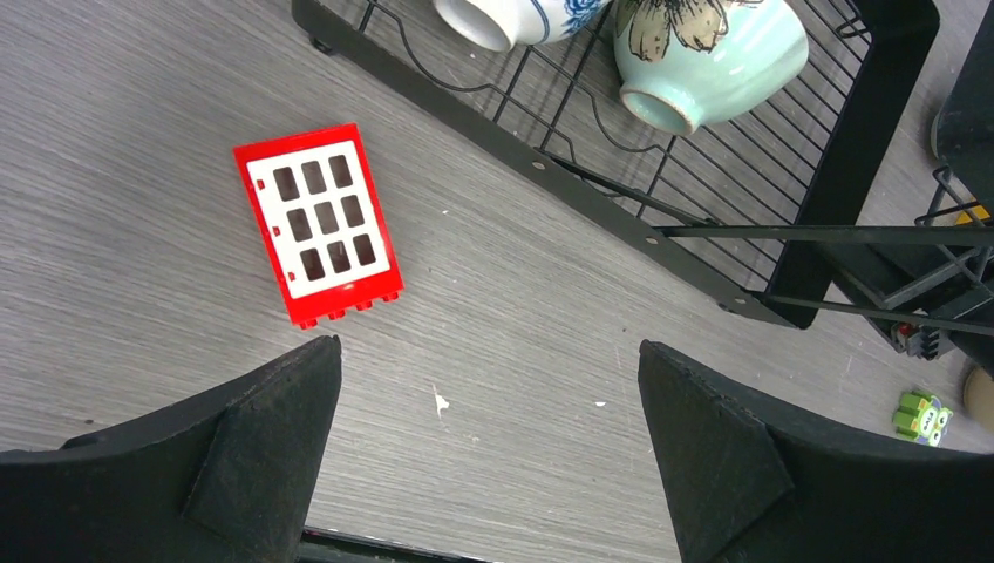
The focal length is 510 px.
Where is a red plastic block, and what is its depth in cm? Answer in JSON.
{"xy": [305, 170], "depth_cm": 26.4}
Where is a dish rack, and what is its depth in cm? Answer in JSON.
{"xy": [733, 199], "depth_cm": 42.2}
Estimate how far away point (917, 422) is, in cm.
53.8
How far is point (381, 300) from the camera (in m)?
0.319
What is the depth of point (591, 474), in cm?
39.9
